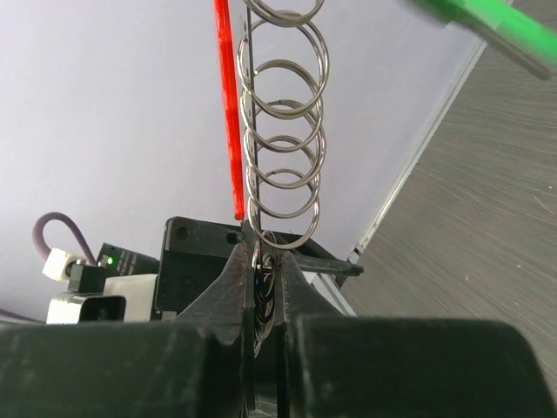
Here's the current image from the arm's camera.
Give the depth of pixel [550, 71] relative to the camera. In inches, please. 20.0in
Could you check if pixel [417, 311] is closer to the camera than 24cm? No
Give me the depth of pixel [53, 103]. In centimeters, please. 57.4cm
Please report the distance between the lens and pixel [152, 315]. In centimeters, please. 23.2cm
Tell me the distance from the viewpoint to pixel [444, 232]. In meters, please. 0.564m
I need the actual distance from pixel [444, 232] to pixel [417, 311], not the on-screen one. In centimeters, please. 12.5cm
